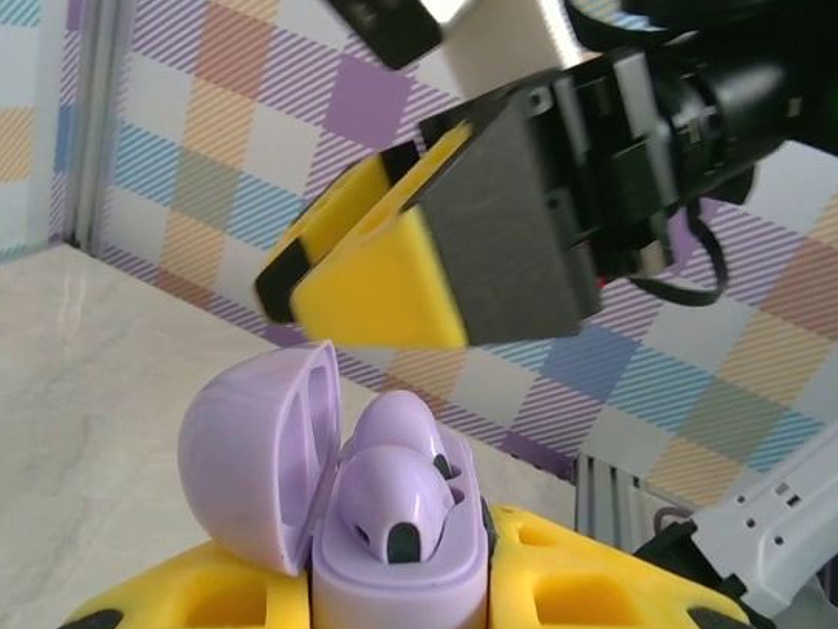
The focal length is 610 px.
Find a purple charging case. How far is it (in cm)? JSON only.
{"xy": [395, 625], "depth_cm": 6.0}
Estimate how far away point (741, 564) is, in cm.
38.3
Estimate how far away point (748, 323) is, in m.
0.660
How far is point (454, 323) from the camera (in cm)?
13.7
